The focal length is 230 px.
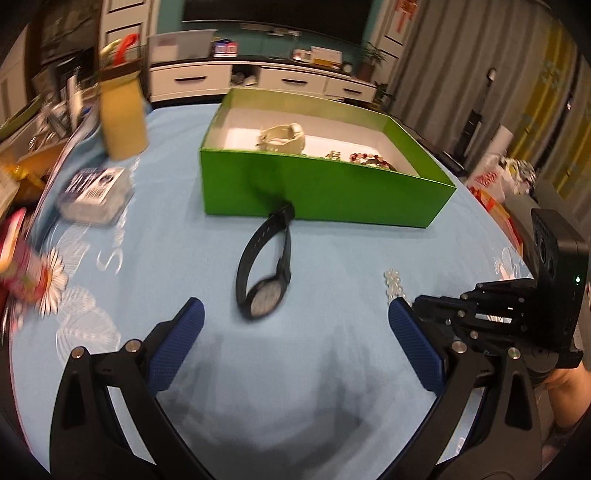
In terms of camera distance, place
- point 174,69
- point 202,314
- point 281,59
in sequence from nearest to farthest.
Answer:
point 202,314 < point 174,69 < point 281,59

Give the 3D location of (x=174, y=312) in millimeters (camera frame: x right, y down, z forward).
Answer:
(-89, 58, 142)

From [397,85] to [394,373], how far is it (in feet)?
9.908

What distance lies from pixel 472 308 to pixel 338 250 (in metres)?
0.140

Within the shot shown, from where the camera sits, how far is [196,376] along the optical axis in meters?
0.117

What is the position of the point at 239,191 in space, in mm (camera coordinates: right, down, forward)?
(-49, -37, 191)

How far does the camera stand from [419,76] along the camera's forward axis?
1.829m

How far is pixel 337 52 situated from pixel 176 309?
2442 millimetres

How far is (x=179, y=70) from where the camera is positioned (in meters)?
1.121

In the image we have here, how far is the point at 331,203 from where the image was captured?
0.710 feet

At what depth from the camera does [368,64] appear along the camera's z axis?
1792 millimetres

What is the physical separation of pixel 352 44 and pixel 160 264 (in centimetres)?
249.2

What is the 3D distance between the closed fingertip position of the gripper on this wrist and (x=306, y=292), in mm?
50

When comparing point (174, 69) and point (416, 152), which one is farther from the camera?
point (174, 69)

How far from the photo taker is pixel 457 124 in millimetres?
1661

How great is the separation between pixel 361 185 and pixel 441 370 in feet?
0.566

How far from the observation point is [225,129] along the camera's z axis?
289 mm

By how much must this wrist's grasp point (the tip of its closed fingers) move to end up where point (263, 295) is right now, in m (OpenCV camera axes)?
(-0.021, 0.007, 0.016)

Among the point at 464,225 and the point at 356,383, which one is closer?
the point at 356,383

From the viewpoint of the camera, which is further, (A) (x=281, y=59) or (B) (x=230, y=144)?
(A) (x=281, y=59)

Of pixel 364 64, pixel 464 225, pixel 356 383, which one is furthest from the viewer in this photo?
pixel 364 64

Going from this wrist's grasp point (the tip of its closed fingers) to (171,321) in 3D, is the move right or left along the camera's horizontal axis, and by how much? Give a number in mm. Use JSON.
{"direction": "left", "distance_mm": 53}

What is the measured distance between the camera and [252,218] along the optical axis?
0.218 metres

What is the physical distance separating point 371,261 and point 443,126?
2480 millimetres

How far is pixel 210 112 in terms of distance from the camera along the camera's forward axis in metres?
0.363

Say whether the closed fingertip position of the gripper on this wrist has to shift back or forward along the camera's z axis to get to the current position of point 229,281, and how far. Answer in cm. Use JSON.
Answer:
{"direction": "forward", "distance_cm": 4.0}

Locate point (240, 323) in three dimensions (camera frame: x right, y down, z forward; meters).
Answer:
(-0.039, 0.064, 0.150)
